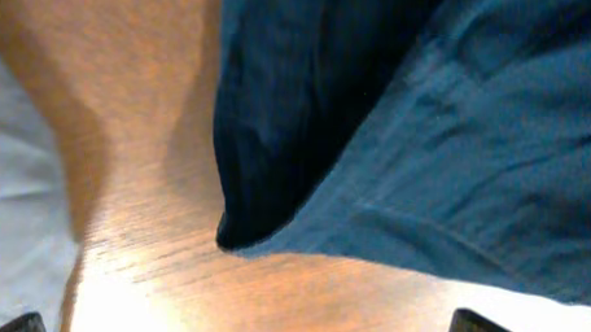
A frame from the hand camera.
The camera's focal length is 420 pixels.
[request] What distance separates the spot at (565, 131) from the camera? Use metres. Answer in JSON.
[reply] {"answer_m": 0.207}
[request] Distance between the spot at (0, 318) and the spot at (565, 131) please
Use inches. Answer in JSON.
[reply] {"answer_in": 11.1}
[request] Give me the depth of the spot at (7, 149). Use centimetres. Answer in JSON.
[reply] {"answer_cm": 15.6}
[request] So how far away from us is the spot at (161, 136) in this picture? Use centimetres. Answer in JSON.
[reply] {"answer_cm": 19.0}
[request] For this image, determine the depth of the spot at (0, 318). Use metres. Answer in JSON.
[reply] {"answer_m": 0.186}
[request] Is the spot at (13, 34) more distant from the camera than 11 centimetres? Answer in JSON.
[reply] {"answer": true}
